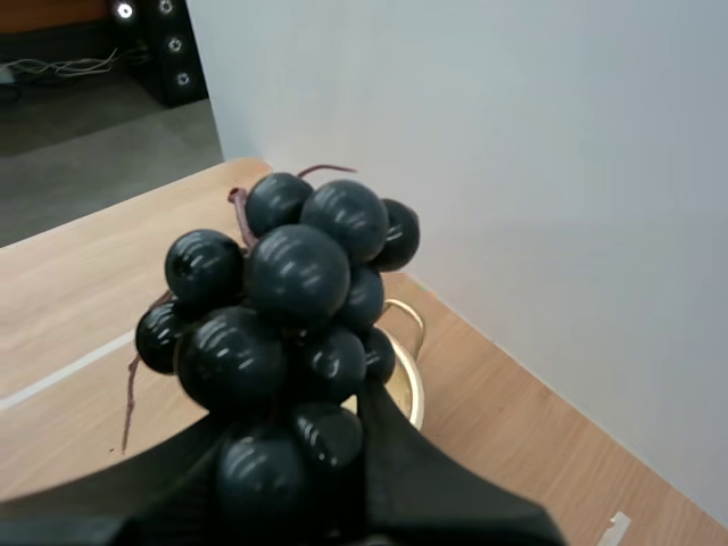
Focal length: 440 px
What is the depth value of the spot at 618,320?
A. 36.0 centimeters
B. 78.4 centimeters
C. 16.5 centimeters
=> A
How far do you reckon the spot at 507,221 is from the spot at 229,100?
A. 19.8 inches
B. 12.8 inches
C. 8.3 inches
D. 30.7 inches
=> A
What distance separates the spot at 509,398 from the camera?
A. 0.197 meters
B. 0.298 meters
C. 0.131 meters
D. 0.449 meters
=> D
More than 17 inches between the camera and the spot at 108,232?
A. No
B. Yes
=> B
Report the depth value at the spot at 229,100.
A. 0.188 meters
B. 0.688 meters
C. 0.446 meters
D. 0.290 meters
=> B
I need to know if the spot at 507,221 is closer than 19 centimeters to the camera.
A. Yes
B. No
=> B
